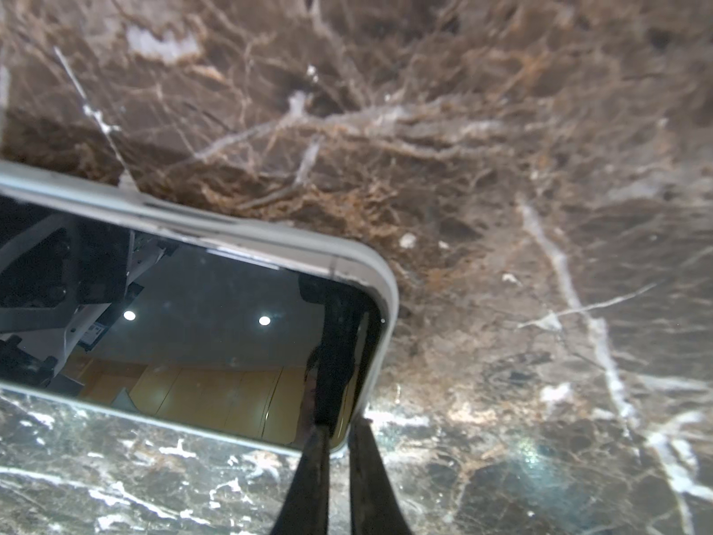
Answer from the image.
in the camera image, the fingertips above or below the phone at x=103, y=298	Below
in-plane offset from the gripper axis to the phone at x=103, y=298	Left 63 millimetres, then up 44 millimetres
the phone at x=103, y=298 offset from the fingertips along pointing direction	7 millimetres
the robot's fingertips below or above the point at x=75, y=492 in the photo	Above
